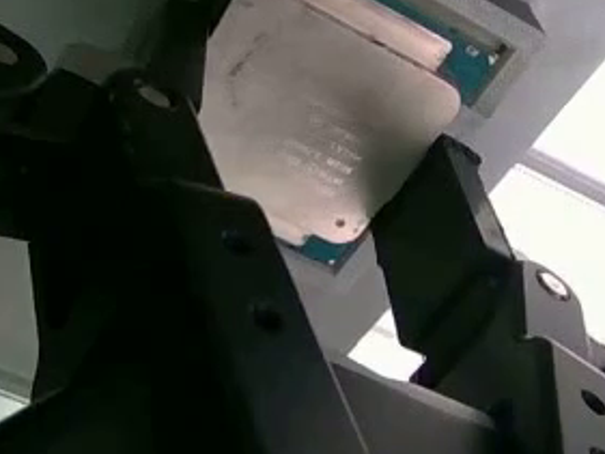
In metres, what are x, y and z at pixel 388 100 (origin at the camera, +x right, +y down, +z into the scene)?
(0.014, -0.022, 0.145)

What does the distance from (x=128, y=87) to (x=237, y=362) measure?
5.1 cm

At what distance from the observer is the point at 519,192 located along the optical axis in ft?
0.586

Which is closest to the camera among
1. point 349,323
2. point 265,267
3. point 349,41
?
point 265,267

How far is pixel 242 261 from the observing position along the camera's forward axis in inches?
3.43

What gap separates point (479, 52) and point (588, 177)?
0.166 feet

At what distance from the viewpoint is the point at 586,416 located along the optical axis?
9.6cm

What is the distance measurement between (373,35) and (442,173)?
27 millimetres

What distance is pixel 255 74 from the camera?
5.55 inches

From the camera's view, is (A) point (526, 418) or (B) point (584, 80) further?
(B) point (584, 80)

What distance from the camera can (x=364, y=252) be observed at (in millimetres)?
171

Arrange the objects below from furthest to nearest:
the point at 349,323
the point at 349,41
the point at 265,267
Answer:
the point at 349,323, the point at 349,41, the point at 265,267

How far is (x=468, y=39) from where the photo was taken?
14.0 cm

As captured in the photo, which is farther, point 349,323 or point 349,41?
point 349,323

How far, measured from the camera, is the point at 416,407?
0.094 metres

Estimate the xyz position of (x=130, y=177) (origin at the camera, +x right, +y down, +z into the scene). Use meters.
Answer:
(-0.020, -0.006, 0.096)

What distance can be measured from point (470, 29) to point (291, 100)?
0.104 ft

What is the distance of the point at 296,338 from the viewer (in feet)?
0.269

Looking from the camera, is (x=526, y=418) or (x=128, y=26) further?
(x=128, y=26)

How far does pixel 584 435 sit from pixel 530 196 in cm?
9.3

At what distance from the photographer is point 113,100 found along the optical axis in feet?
0.354

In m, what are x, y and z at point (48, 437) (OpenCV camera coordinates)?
(-0.021, 0.017, 0.070)

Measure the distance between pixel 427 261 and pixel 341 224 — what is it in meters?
0.022
